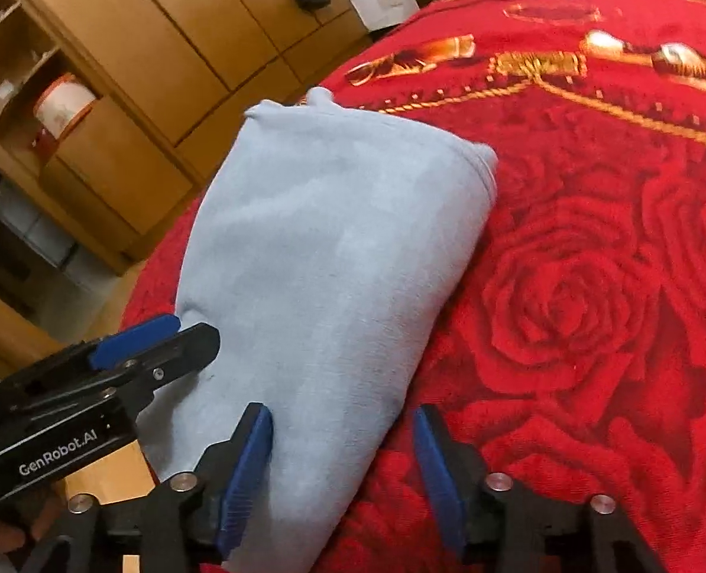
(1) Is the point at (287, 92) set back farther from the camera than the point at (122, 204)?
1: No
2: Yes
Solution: 2: Yes
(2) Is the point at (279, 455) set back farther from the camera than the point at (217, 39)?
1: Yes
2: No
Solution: 2: No
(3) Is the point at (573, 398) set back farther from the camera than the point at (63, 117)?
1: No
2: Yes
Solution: 1: No
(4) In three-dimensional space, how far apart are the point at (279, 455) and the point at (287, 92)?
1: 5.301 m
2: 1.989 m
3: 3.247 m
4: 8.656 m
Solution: 2: 1.989 m
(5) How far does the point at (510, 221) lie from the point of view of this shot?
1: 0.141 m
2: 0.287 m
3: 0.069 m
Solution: 1: 0.141 m
